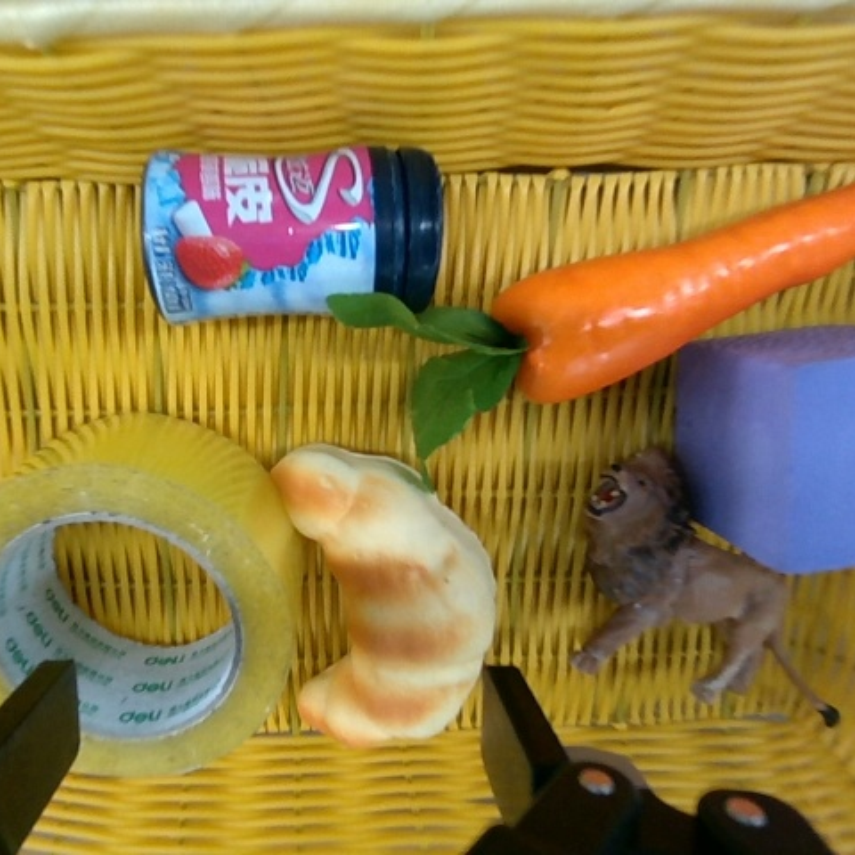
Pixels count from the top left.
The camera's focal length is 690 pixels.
Horizontally speaking, is the croissant between the tape and the right edge of the image?
Answer:
yes
If the image were rotated by 180 degrees, would the croissant lie to the left or right of the tape?
Answer:
left
